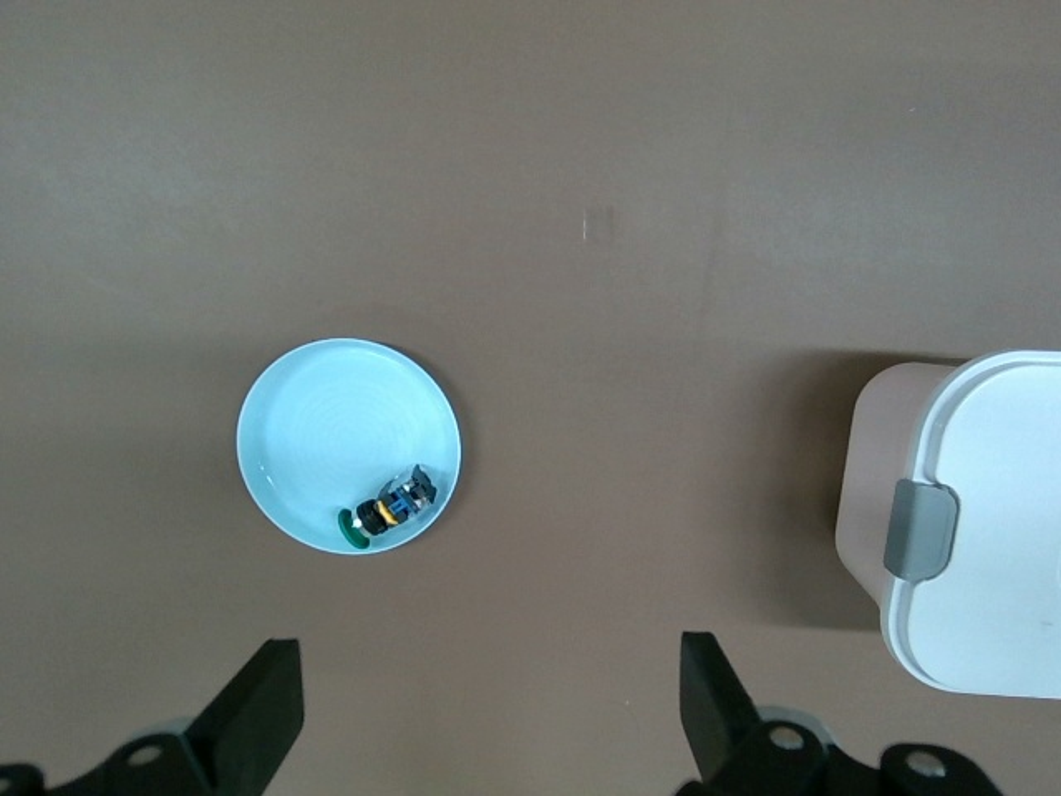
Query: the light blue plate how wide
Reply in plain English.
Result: roughly 187 millimetres
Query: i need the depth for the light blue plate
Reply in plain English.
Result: Close to 544 millimetres.
